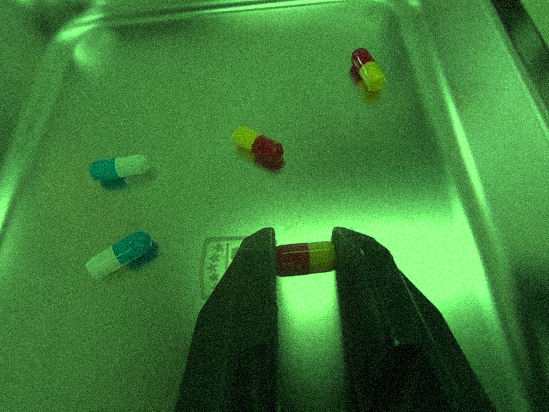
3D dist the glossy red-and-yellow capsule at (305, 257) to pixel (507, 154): 7 cm
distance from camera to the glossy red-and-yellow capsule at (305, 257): 10 cm
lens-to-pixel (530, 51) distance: 11 cm
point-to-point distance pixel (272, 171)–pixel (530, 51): 9 cm
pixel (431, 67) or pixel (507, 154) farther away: pixel (431, 67)
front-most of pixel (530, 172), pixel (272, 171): pixel (530, 172)
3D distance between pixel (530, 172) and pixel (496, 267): 3 cm
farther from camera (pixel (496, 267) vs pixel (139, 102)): pixel (139, 102)
